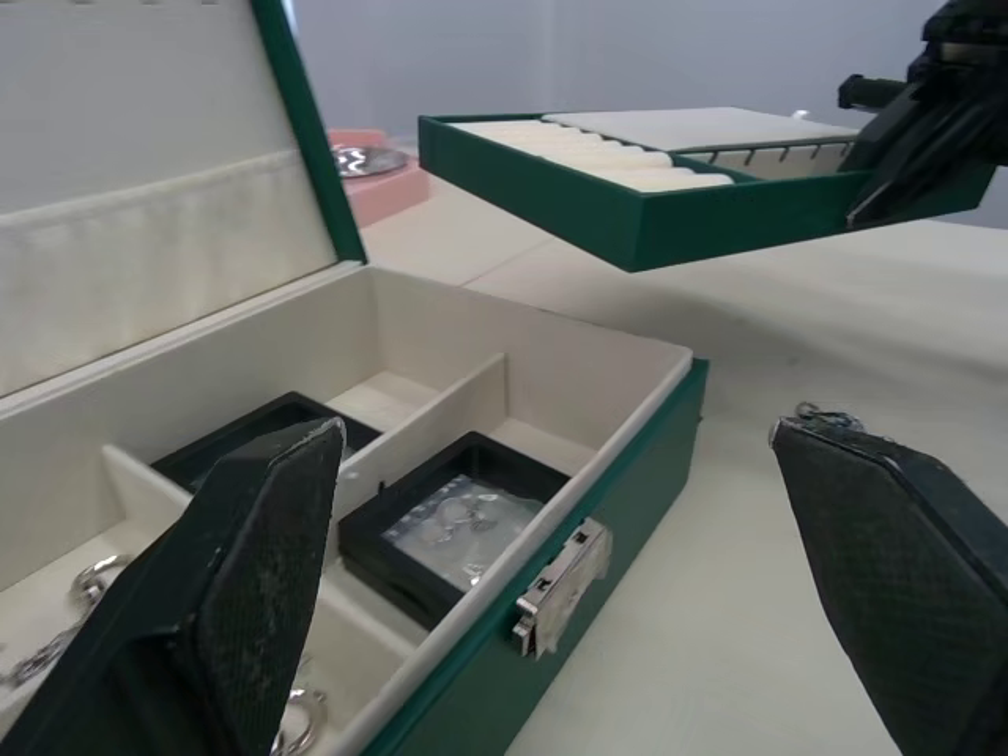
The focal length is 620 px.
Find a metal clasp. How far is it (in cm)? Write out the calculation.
Position in the image: (547, 605)
Endpoints: (520, 650), (601, 526)
Span in pixels = sqrt((601 - 520)^2 + (650 - 526)^2) = 148 px
True span: about 3.5 cm
Distance from the camera = focal length * true span / span in pixels = 620 * 3.5 / 148 = 14.7 cm
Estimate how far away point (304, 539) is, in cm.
8.4
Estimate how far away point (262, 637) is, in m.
0.068
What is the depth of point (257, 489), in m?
0.071
